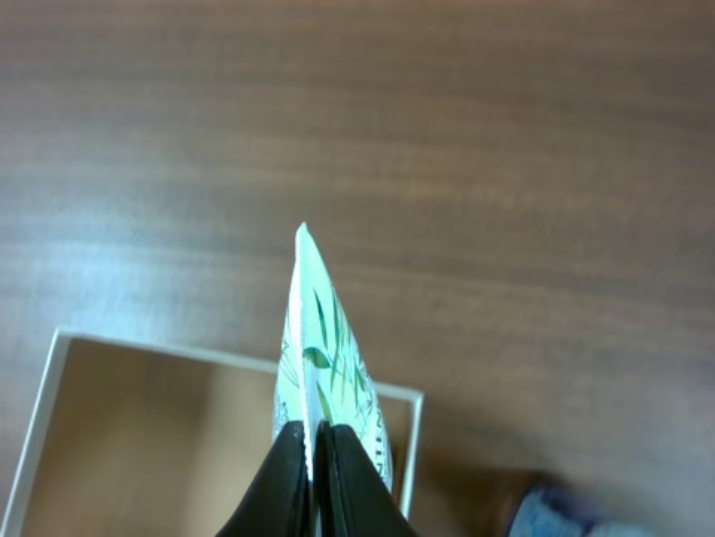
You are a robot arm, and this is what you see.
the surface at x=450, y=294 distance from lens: 13.1 inches
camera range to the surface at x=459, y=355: 12.7 inches
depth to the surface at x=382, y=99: 14.4 inches
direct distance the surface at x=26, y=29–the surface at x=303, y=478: 19.6 inches
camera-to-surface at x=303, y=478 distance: 2.8 inches
